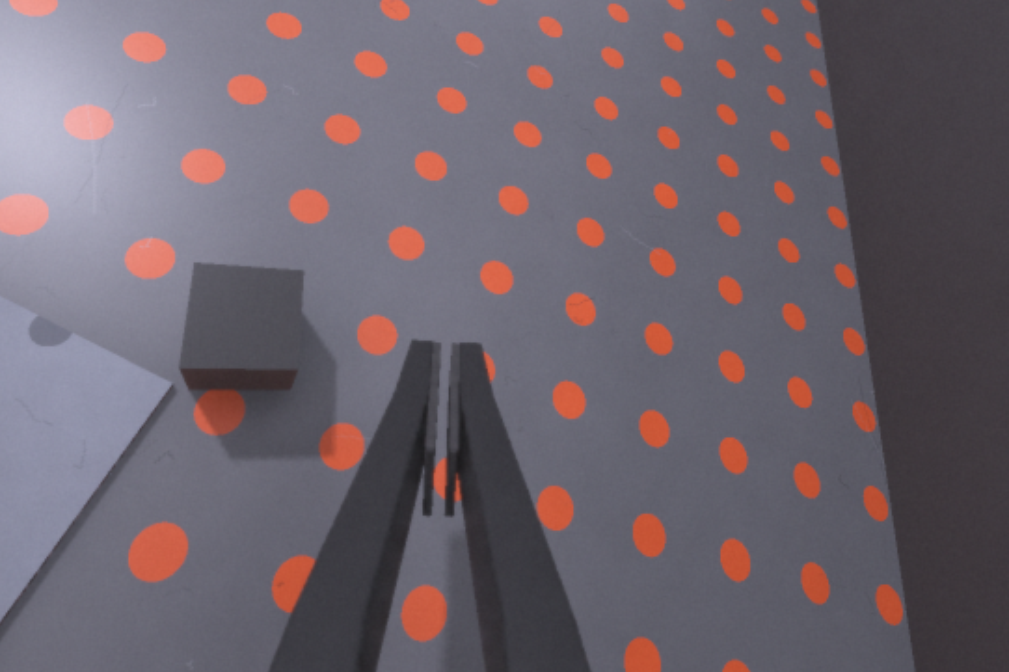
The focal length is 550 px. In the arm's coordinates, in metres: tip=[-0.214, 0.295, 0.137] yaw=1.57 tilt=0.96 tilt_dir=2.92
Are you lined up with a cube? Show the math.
Cube: at (242, 328)
Where the gripper would land if lowered vertically: (390, 410)
Error right in the picture ~ -0.049 m
Error up in the picture ~ 0.013 m
Picture right, in the arm's axes = (cos(yaw), sin(yaw)) = (cos(1.57), sin(1.57)) = (0.001, 1.000)
Picture up, in the arm's axes = (-sin(yaw), cos(yaw)) = (-1.000, 0.001)
Move = error right * picture right + error up * picture up = -0.049 * (0.001, 1.000) + 0.013 * (-1.000, 0.001) = (-0.013, -0.049) m
Target = tip + move = (-0.214, 0.295) + (-0.013, -0.049) = (-0.227, 0.246) m
Length of the move = sqrt((-0.013)**2 + (-0.049)**2) = 0.051 m
Lined up (within 0.02 m)? 0.051 >= 0.02, so no
